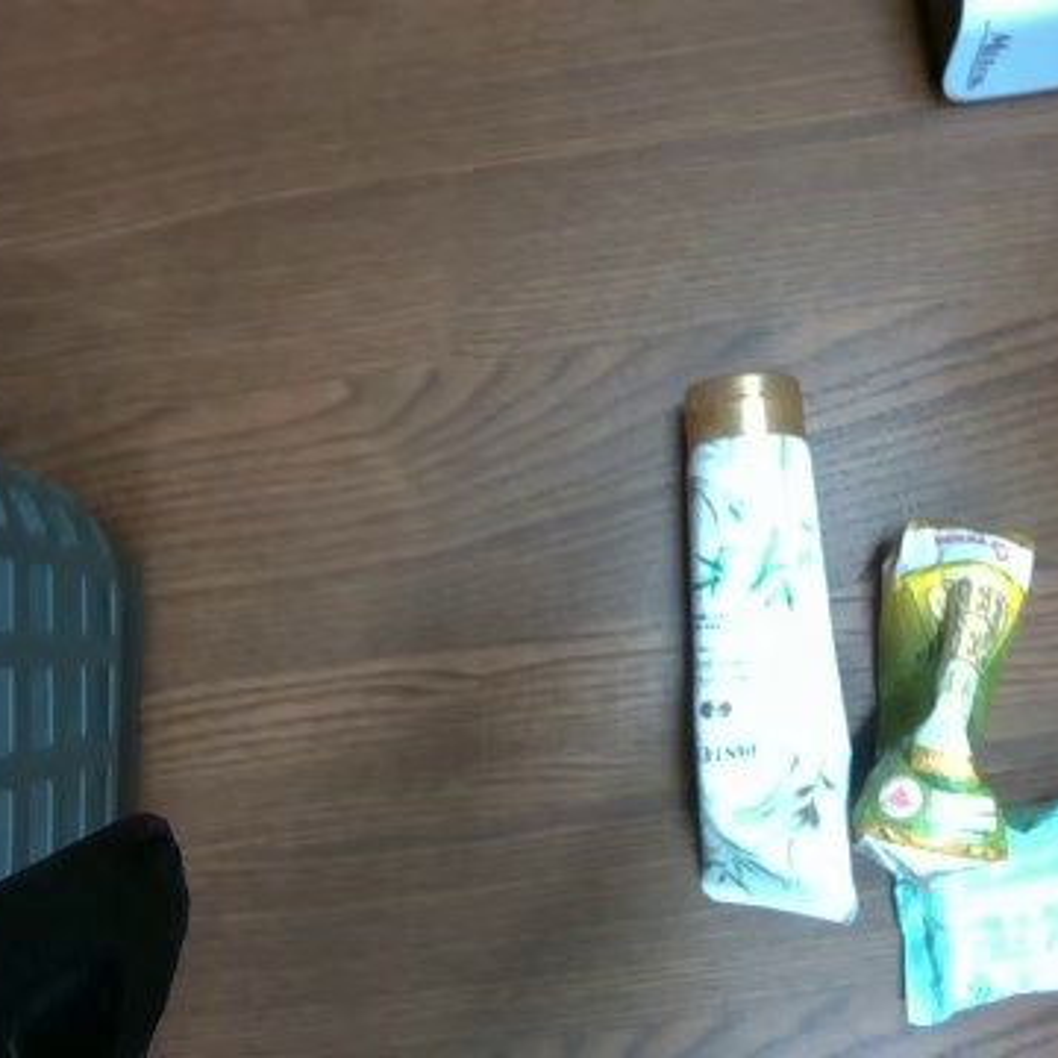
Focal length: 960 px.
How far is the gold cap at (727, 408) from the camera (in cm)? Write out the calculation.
True span ≈ 4.6 cm
Endpoints: (687, 412), (801, 402)
Apparent span = √((801 - 687)² + (412 - 402)²) = 114 px
Distance from the camera = focal length · true span / apparent span = 960 · 4.6 / 114 = 38.7 cm
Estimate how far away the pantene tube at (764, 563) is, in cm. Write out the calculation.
True span ≈ 20.2 cm
Endpoints: (757, 374), (778, 905)
Apparent span = √((778 - 757)² + (905 - 374)²) = 531 px
Distance from the camera = focal length · true span / apparent span = 960 · 20.2 / 531 = 36.5 cm
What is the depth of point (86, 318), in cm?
42.0
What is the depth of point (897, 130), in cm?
43.8
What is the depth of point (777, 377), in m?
0.383
